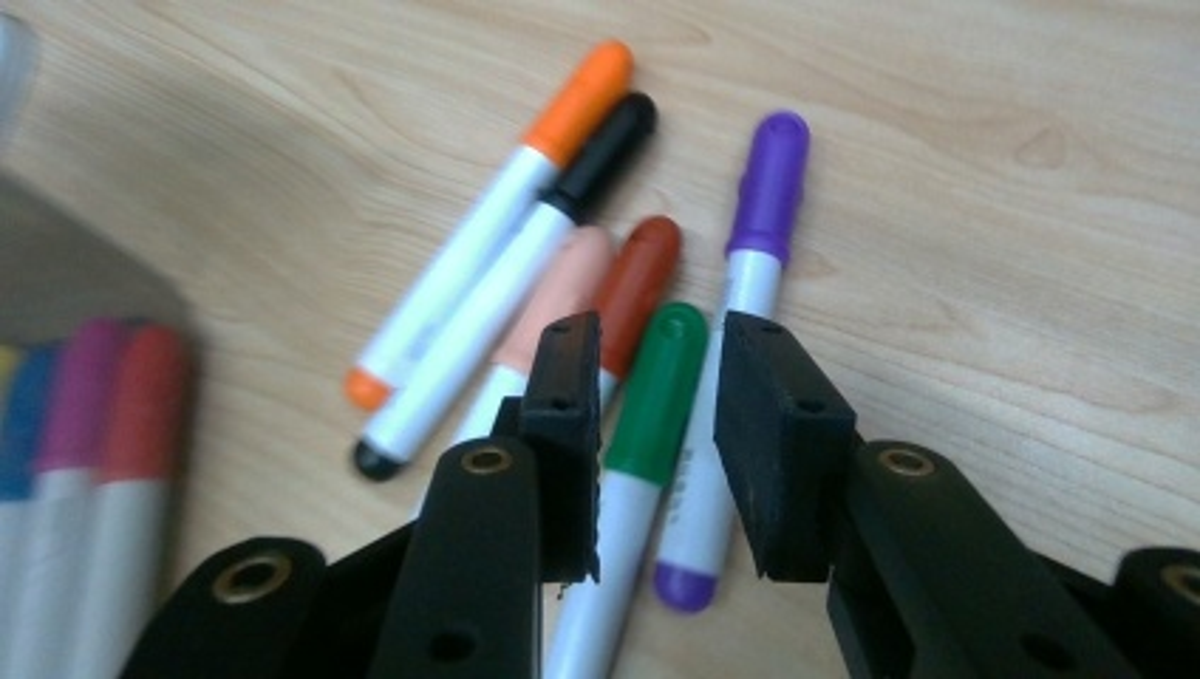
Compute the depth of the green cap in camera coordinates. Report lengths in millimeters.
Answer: about 153 mm
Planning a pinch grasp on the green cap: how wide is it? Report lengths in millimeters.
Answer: about 17 mm
